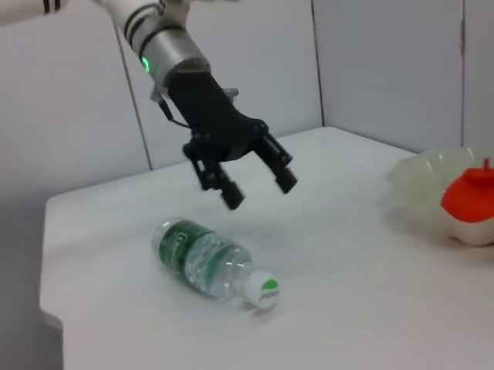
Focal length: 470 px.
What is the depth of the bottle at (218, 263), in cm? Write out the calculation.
Real size ~ 6.3 cm
Edges: (199, 292), (233, 241)
Size in the image = sqrt((233 - 199)**2 + (292 - 241)**2) = 61 px
Distance from the camera = focal length * real size / size in the image = 470 * 6.3 / 61 = 48.5 cm
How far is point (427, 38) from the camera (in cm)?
71.4
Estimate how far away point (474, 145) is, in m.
0.689
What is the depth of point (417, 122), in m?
0.788
